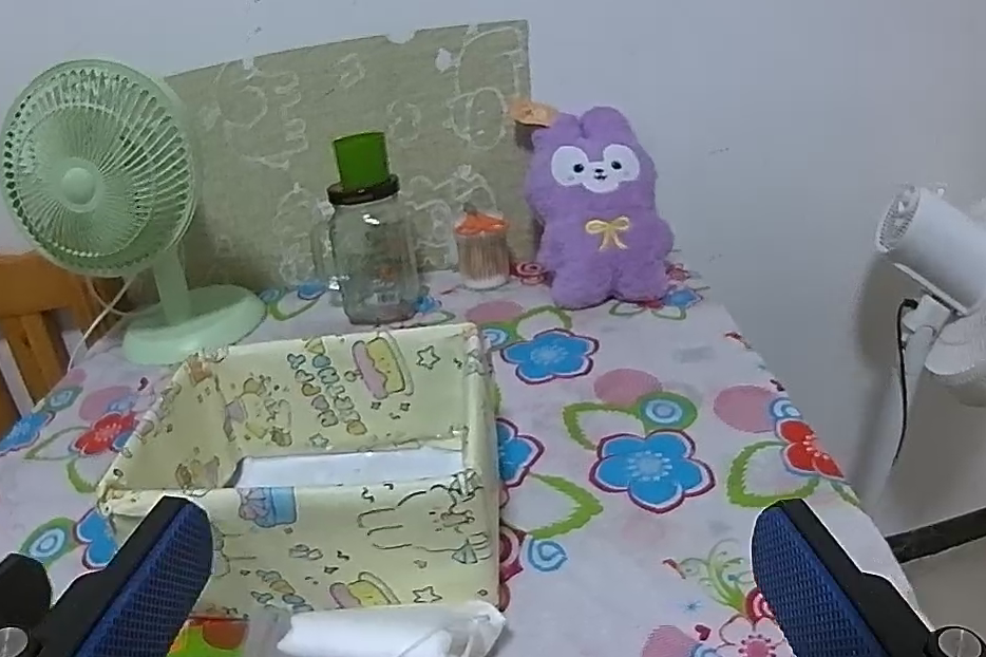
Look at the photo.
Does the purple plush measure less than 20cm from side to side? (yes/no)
Yes
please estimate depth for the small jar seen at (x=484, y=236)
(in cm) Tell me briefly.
The estimated depth of the small jar seen at (x=484, y=236) from the camera is 67.3cm.
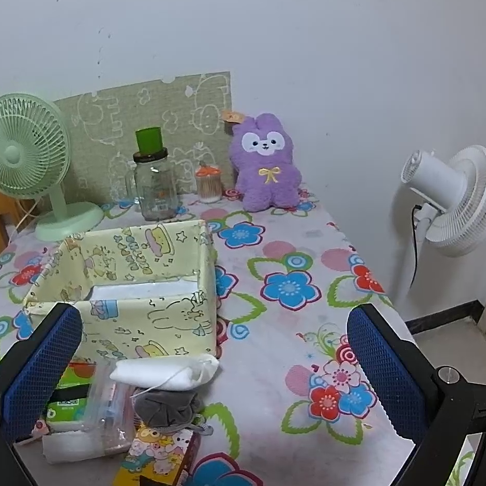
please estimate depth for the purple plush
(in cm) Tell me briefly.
The estimated depth of the purple plush from the camera is 65.0cm.
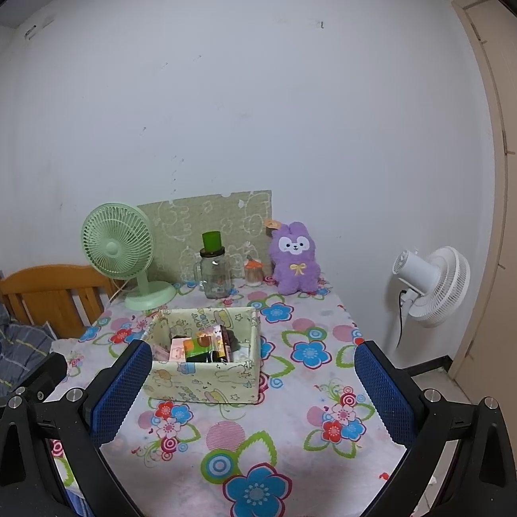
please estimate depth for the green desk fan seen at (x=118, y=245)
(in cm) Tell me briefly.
The estimated depth of the green desk fan seen at (x=118, y=245) from the camera is 54.9cm.
